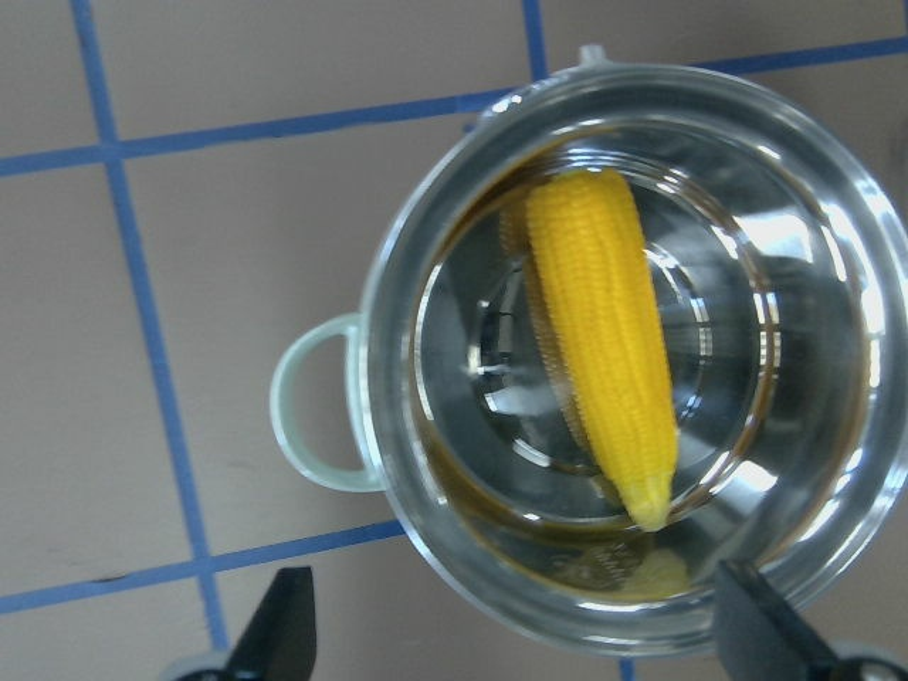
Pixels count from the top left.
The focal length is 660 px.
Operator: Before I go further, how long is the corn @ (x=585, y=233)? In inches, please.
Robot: 7 in
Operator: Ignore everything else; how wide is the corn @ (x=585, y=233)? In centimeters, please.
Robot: 5 cm
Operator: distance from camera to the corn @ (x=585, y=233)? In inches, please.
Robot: 12 in
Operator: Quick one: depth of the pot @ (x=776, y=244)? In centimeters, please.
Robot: 30 cm
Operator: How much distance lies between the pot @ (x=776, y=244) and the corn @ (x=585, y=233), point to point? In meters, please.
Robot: 0.09 m
